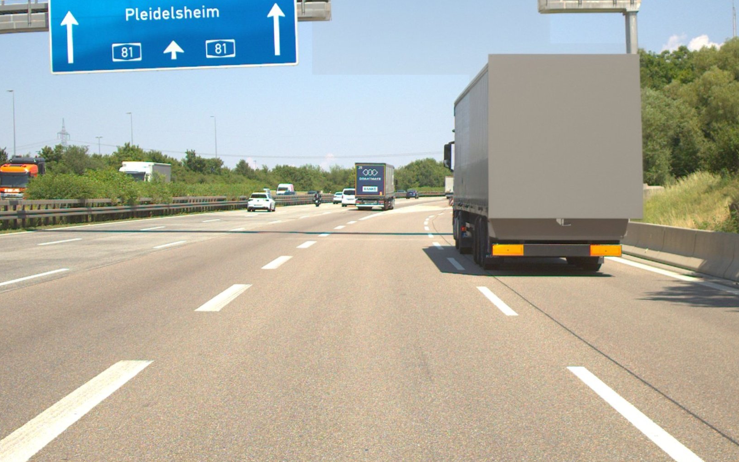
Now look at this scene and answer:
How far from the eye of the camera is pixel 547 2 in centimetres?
5627

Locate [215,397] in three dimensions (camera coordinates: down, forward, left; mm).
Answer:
(1237, 11703, 1150)

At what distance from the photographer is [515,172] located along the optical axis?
27.6 m

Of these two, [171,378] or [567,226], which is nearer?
[171,378]

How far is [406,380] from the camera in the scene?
511 inches

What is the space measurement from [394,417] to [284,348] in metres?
4.75

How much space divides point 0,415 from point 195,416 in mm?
1324

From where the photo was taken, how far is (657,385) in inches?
502

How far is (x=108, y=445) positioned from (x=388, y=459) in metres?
1.72

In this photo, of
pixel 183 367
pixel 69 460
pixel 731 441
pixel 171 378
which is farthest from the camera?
pixel 183 367

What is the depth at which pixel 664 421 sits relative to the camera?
10676mm

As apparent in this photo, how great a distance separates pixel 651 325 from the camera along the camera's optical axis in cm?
1820

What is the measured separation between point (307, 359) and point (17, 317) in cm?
555

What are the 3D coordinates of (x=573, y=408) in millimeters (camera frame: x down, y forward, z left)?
(1259, 11200, -1460)

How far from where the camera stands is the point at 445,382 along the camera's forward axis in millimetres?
12706

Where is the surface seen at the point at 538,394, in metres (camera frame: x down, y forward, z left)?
(1.25, 12.00, -1.30)

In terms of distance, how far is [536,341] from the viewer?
53.4ft

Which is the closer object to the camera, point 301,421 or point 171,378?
point 301,421

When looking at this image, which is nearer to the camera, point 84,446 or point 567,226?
point 84,446

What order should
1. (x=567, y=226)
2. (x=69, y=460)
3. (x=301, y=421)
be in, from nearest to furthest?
(x=69, y=460) → (x=301, y=421) → (x=567, y=226)

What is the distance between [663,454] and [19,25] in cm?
5077

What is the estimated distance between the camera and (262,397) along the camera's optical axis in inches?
462

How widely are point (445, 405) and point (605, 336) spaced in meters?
5.81
